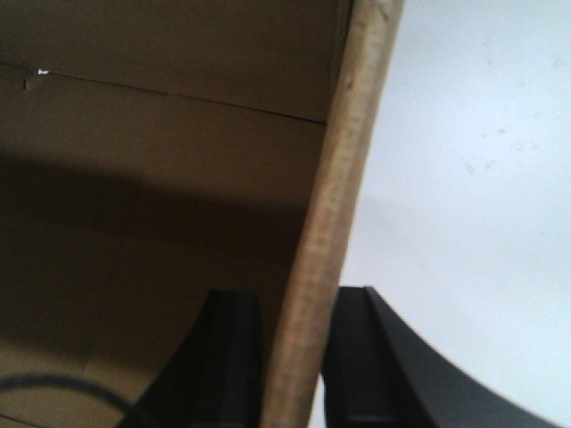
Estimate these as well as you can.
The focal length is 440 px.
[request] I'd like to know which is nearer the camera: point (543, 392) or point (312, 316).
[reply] point (312, 316)
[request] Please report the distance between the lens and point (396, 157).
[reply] 16.0 in
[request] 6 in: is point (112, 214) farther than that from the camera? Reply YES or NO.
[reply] YES
